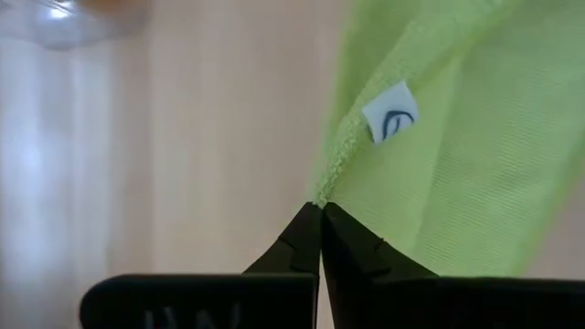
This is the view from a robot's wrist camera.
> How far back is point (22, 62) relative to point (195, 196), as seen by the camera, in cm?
5.9 cm
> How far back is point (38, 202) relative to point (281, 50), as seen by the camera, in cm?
8.6 cm
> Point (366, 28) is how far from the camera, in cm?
18.1 cm
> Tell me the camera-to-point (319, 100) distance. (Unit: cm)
19.5 cm
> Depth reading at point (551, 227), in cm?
15.5 cm
